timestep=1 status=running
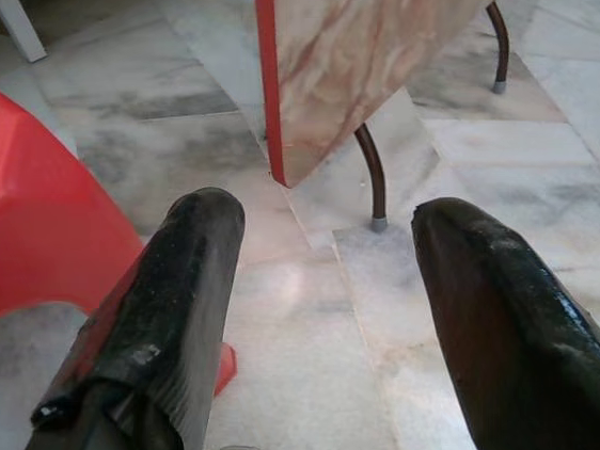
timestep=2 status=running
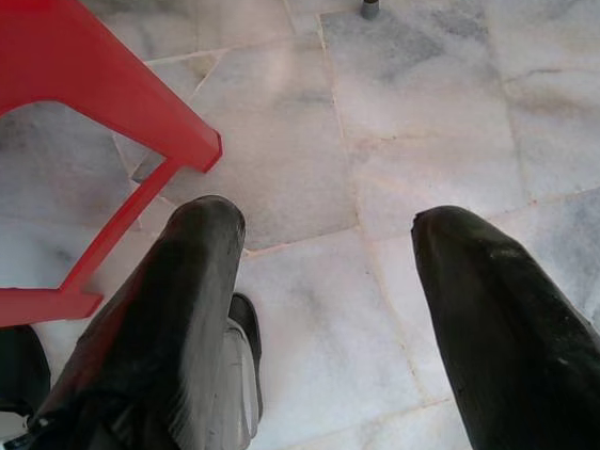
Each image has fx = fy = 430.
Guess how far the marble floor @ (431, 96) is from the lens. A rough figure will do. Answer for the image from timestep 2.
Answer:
Measured from the camera, the marble floor @ (431, 96) is 26 inches away.
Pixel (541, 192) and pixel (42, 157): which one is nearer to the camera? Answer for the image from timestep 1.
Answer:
Of the two, pixel (541, 192) and pixel (42, 157), the one nearest the camera is pixel (42, 157).
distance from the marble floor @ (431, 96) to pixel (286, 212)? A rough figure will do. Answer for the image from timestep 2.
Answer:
distance from the marble floor @ (431, 96) to pixel (286, 212) is roughly 12 inches
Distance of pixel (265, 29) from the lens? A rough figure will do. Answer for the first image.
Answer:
Measured from the camera, pixel (265, 29) is 12 inches away.
